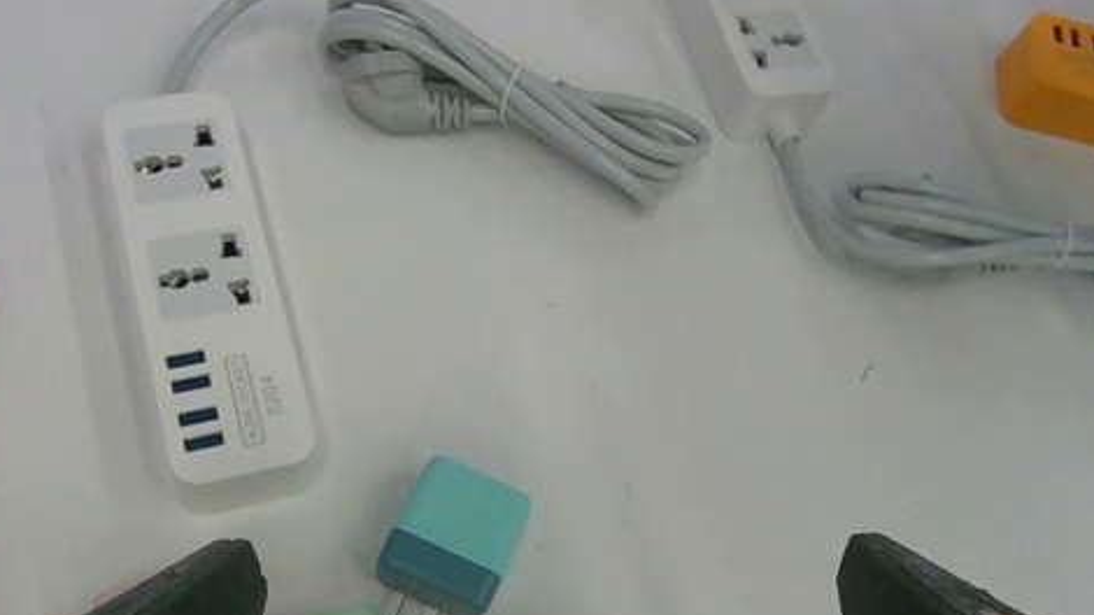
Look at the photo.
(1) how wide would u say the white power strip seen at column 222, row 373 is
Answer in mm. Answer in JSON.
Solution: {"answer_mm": 54}
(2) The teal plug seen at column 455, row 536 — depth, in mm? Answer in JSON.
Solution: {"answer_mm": 342}
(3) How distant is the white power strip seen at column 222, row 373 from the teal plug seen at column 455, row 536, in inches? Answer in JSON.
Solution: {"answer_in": 3.8}
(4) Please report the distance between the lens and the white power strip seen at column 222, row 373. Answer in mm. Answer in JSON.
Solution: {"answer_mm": 343}
